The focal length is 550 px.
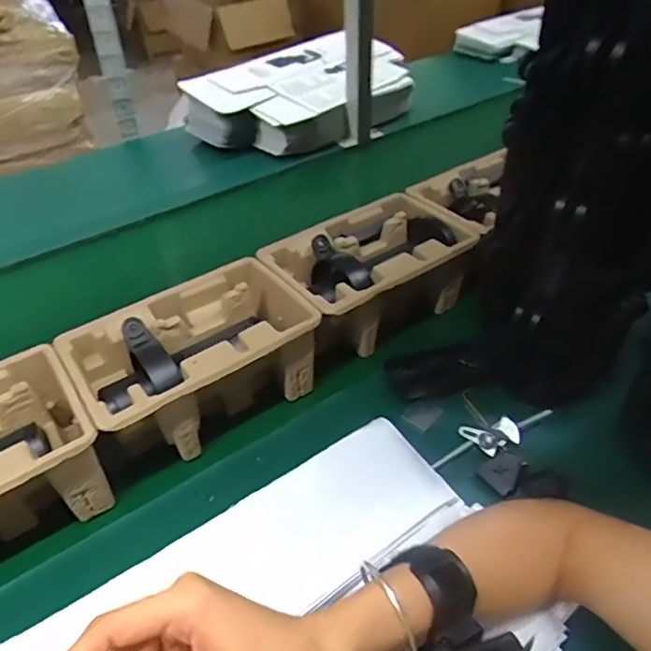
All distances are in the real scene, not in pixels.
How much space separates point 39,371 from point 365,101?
0.751 m

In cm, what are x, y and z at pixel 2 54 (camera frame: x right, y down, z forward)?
(-98.8, -82.8, 167.5)

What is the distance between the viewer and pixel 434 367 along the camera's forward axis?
62.2cm

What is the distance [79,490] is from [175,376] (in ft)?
0.410

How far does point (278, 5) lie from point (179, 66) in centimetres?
58.2

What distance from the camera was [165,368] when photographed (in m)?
0.502

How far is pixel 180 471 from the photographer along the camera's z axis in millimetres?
546

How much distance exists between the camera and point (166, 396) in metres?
0.469

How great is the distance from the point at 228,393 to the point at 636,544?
377 mm

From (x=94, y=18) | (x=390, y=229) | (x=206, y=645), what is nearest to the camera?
(x=206, y=645)

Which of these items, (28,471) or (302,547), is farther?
(302,547)

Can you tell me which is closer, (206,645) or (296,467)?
(206,645)

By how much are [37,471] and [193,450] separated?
0.148m

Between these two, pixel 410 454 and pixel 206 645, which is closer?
pixel 206 645

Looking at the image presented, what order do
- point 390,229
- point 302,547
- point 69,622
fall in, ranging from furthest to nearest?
point 390,229, point 302,547, point 69,622

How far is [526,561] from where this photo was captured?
0.368 meters

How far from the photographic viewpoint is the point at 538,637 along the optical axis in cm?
38.5

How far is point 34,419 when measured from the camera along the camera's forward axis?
0.499 m

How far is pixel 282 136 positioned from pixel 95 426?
0.717 metres

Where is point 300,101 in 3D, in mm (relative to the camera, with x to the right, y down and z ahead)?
(-47, -428, 1046)

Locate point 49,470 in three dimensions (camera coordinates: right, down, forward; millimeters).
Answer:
(-215, 113, 427)

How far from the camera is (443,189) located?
0.725 meters

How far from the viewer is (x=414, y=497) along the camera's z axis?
1.598 feet
